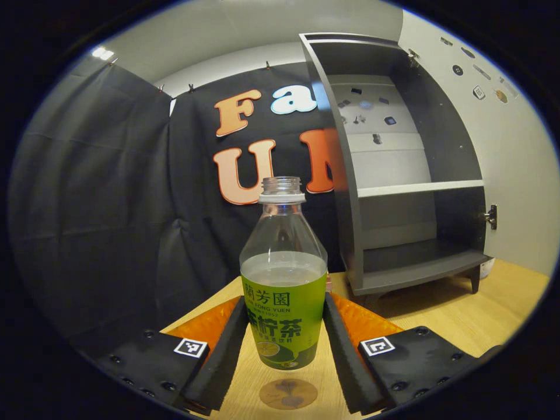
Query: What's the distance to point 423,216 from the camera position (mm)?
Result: 492
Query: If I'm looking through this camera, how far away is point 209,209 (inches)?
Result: 35.5
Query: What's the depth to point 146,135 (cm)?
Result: 72.7
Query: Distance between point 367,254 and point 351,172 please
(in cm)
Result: 32.3
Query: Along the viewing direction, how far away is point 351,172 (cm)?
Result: 30.7
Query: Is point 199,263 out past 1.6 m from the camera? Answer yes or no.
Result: No
